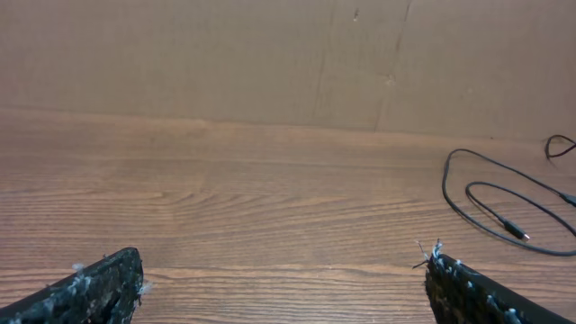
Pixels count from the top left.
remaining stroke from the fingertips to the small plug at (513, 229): 244 millimeters
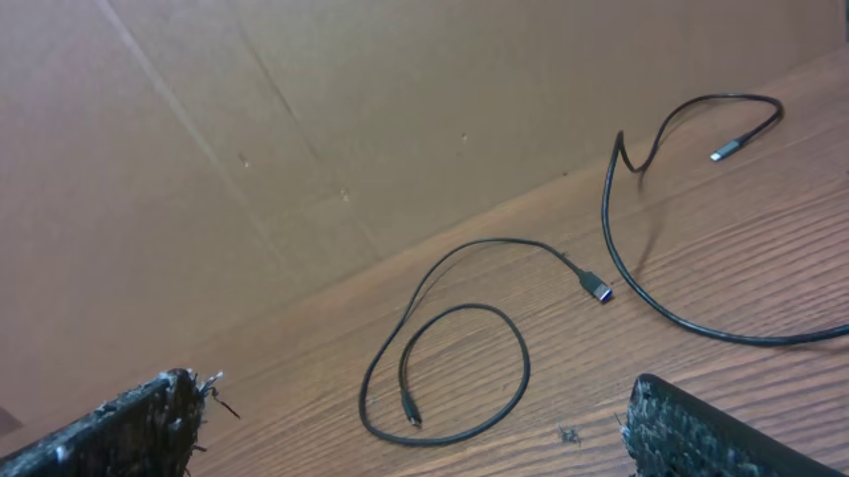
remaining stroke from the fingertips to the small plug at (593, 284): 251 millimeters
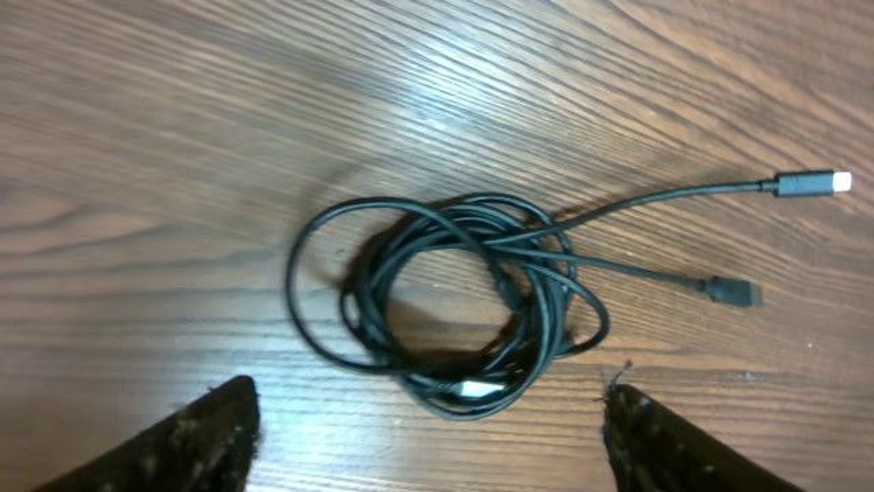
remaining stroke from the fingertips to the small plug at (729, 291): 152 millimeters
